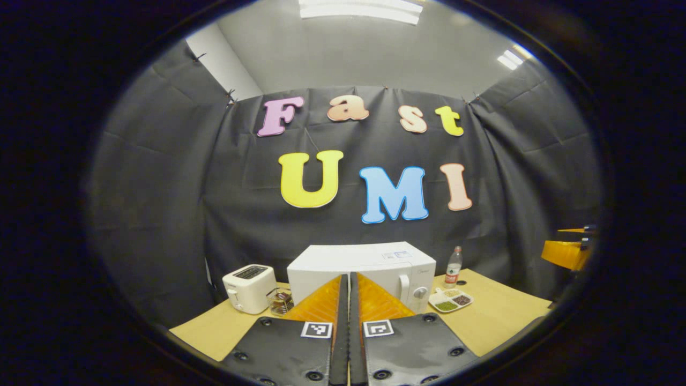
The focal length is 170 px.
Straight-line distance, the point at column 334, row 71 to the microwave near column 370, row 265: 259.9 centimetres.
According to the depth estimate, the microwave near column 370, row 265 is 42.4 centimetres from the camera.
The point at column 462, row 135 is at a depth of 93.7 centimetres.
